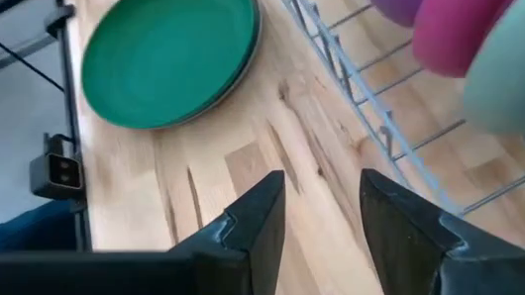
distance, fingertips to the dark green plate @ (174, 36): 42.4cm.
